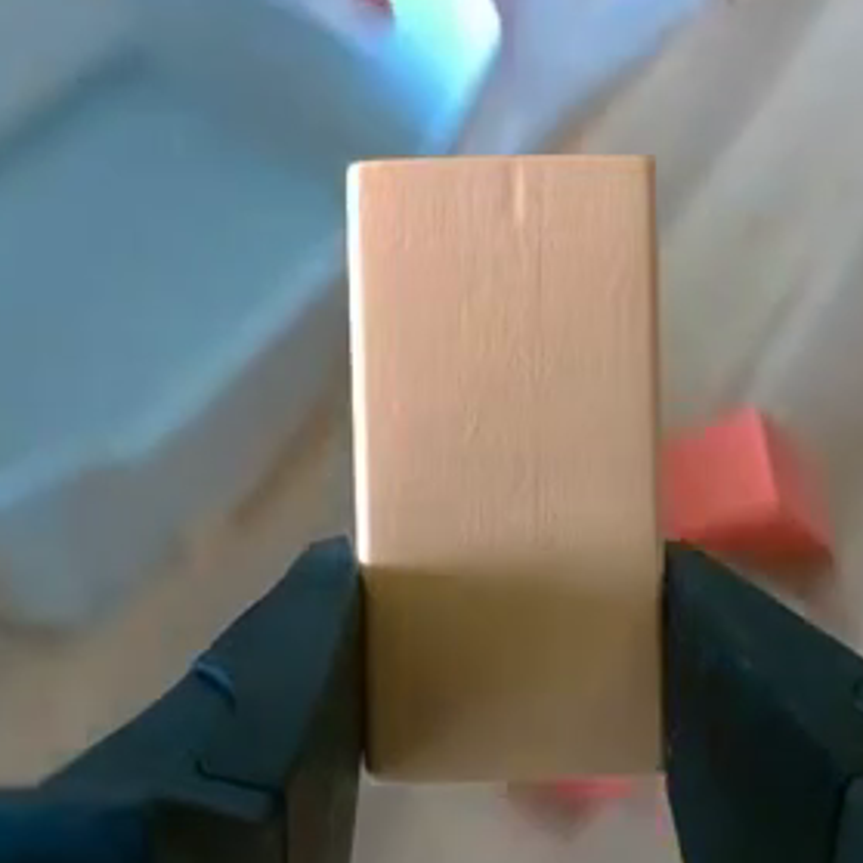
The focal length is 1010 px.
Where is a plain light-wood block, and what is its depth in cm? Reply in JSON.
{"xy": [502, 270], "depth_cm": 9.7}
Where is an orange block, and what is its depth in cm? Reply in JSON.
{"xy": [740, 502], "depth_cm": 25.6}
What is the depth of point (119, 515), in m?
0.209
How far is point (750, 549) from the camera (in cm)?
27.1
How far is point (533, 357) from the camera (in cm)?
9.5
